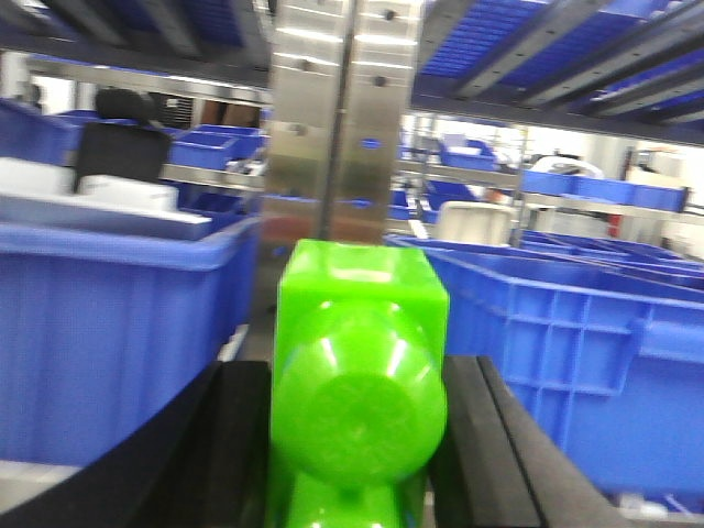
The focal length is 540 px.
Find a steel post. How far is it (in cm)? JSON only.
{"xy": [342, 122], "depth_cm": 41.1}
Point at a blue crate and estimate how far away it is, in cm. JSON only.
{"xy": [572, 331], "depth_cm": 40.7}
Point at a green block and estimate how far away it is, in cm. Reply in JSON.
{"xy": [362, 319], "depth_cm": 8.7}
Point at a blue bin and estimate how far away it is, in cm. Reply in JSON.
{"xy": [122, 319], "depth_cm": 35.9}
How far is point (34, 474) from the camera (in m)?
0.36
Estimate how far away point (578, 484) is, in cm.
7.3
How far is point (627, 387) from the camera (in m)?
0.41
